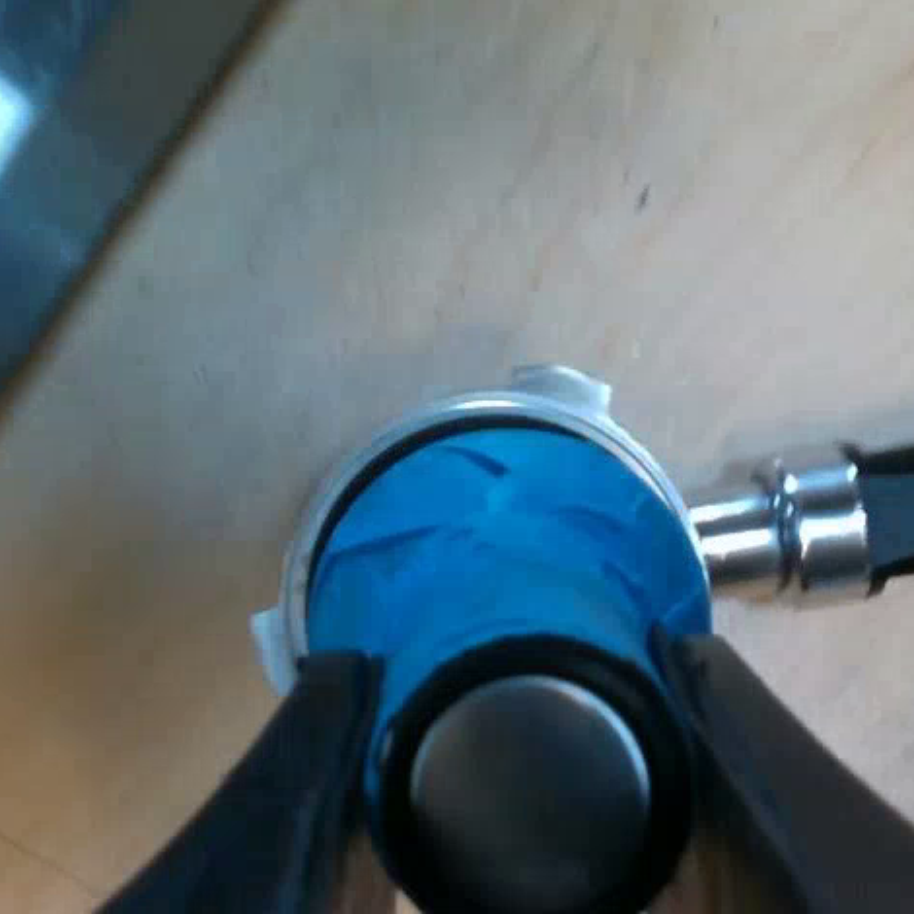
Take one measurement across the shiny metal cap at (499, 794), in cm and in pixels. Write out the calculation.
Physical span ≈ 1.8 cm
Edge pixels: (411, 794), (650, 794)
Apparent span = 650 − 411 = 239 px
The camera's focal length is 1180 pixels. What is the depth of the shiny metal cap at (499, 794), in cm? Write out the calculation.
Distance from the camera = focal length × physical span ÷ apparent span = 1180 × 1.8 ÷ 239 = 8.9 cm
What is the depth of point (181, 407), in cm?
20.0
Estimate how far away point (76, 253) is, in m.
0.173
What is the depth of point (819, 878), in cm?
7.5
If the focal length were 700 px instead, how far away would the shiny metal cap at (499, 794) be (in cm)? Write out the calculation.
Distance from the camera = focal length × physical span ÷ apparent span = 700 × 1.8 ÷ 239 = 5.3 cm
